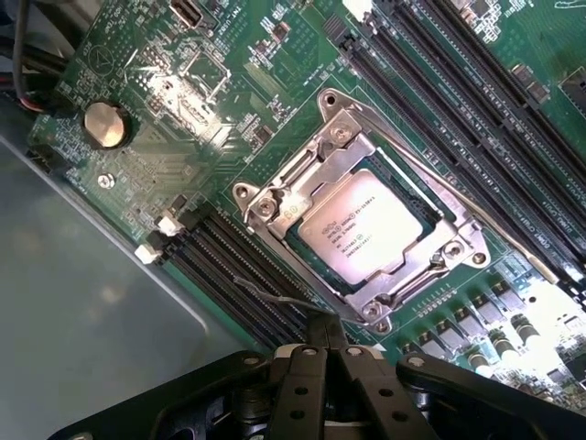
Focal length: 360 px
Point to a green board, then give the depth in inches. (156, 174), 7 inches
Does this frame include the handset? no
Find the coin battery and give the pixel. (105, 124)
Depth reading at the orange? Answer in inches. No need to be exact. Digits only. not in this picture
